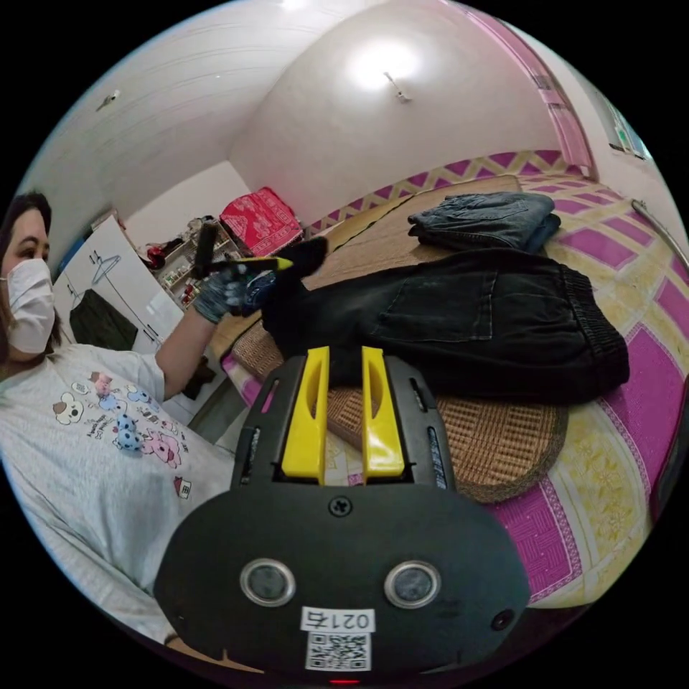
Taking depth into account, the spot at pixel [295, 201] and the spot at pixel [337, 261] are 255cm apart.
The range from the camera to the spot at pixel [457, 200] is 46cm.
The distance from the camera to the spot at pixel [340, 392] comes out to 31cm.
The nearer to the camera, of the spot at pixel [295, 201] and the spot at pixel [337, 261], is the spot at pixel [337, 261].
